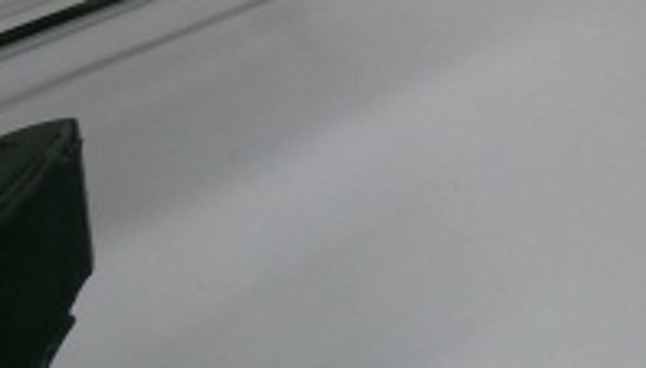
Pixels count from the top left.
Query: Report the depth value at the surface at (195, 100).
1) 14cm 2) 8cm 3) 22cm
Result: 3) 22cm
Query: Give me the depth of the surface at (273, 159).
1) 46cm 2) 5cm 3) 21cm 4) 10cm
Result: 3) 21cm
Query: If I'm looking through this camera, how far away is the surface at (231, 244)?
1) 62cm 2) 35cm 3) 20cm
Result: 3) 20cm
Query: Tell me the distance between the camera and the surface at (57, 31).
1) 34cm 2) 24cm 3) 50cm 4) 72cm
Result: 2) 24cm
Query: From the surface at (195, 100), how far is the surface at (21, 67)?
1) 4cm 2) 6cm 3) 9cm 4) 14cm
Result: 2) 6cm
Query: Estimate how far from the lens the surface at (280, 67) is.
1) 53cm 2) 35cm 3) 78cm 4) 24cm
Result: 4) 24cm
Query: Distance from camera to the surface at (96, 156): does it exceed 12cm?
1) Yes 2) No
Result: 1) Yes
